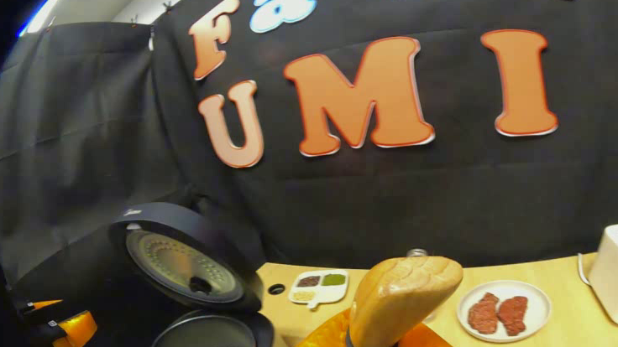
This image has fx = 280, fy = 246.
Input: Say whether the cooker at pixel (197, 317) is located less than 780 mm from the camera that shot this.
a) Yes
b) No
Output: a
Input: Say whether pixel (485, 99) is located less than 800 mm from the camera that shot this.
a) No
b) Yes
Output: b
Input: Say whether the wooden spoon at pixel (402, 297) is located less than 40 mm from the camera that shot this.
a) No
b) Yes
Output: a
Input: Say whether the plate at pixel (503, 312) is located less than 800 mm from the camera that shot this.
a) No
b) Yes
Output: b
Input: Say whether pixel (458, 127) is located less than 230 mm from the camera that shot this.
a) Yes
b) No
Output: b
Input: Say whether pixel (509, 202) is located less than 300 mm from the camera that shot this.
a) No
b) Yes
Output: a
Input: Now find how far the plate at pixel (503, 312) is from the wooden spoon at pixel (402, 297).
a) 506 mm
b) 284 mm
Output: a
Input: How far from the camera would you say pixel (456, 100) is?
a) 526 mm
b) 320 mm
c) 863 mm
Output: a
